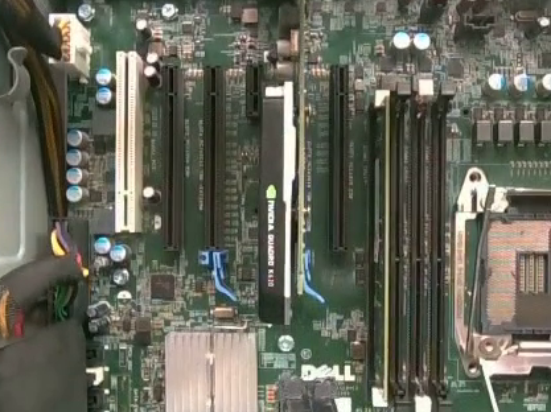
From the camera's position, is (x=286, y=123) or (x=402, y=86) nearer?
(x=286, y=123)

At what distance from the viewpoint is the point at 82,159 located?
0.843 ft

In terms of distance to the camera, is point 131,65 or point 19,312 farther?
point 131,65

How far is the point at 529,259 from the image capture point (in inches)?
9.96

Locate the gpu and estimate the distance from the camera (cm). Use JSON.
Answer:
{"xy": [280, 200], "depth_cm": 19.0}

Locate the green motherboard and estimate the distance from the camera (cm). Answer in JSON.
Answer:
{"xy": [186, 297], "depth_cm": 25.8}

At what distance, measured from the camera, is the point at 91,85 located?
0.868ft

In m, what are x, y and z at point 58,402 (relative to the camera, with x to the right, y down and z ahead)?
(-0.088, 0.080, 0.206)

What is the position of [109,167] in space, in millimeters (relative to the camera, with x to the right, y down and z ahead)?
(-83, -19, 262)

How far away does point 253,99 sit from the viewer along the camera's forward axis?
260 millimetres

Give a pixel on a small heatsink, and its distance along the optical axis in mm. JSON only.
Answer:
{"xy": [212, 375], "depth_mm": 247}

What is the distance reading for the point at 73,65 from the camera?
24.5 centimetres

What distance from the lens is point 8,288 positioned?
0.631 ft

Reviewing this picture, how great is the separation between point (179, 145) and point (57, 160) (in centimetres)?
5.9

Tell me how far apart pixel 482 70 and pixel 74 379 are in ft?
0.79

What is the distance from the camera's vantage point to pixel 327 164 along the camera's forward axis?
0.849 ft

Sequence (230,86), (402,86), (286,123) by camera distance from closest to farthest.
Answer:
1. (286,123)
2. (402,86)
3. (230,86)

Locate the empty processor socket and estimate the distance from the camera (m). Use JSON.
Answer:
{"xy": [530, 264], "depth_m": 0.253}

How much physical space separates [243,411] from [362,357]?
0.06m

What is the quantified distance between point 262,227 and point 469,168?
0.406ft

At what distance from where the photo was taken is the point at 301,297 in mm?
256
